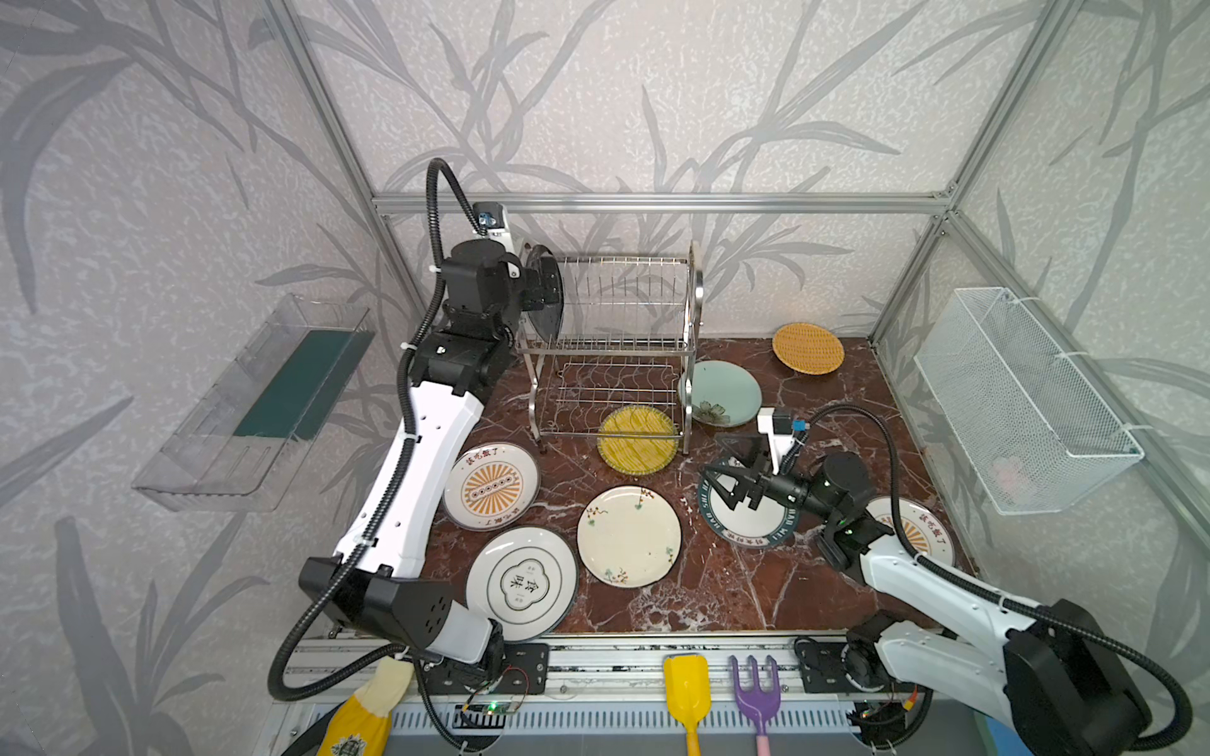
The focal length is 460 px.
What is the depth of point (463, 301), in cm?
49.3
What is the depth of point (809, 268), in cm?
113.7
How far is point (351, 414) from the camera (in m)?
0.941
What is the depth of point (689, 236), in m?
1.067
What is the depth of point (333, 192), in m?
0.877
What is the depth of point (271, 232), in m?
0.736
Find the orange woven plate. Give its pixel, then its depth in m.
(801, 346), 1.231 m
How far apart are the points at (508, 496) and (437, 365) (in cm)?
53.7
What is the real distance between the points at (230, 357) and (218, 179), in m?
0.245
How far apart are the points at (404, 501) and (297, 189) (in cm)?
67.2
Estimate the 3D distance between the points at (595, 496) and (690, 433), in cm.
23.1
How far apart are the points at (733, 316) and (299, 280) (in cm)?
95.6
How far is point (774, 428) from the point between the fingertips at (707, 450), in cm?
12.0
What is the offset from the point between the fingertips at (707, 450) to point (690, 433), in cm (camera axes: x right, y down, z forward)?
-0.1, -0.1, 22.4
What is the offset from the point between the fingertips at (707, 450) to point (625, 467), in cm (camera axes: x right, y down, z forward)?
-13.6, 7.3, 24.4
